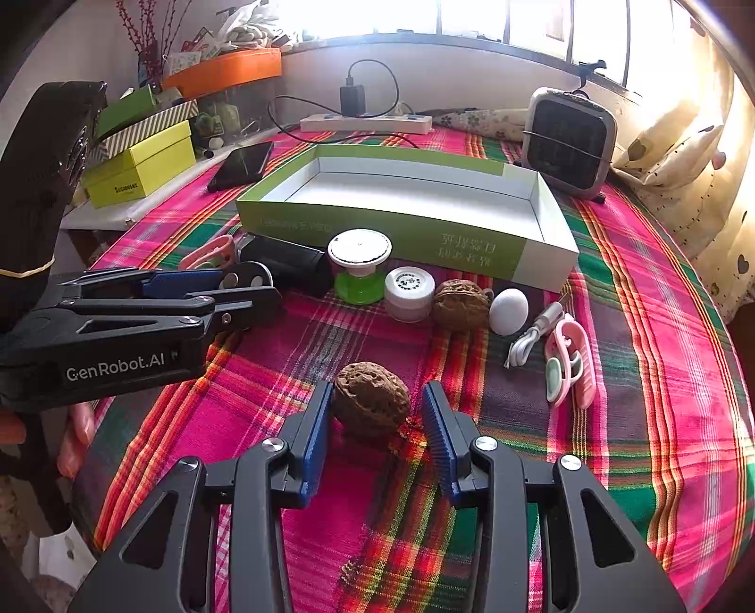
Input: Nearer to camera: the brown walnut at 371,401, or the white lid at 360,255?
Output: The brown walnut
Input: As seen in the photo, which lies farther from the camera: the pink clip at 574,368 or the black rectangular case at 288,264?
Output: The black rectangular case
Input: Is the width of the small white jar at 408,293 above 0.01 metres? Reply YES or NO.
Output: YES
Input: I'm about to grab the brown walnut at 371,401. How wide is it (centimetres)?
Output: 2.9 centimetres
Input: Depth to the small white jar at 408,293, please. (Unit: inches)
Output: 5.7 inches
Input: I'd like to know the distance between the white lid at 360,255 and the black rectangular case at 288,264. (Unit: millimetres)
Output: 42 millimetres
